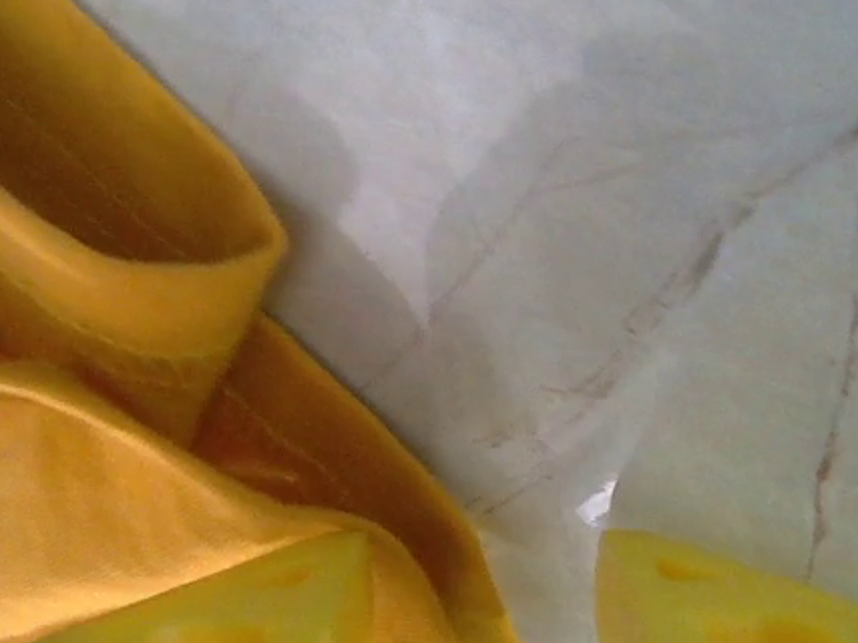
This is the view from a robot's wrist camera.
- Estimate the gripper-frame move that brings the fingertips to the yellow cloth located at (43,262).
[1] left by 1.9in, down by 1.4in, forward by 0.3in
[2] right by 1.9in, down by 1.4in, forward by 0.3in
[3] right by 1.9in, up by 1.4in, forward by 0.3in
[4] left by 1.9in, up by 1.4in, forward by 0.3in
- 4
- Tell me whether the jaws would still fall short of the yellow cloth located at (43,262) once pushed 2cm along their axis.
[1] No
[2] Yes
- 1
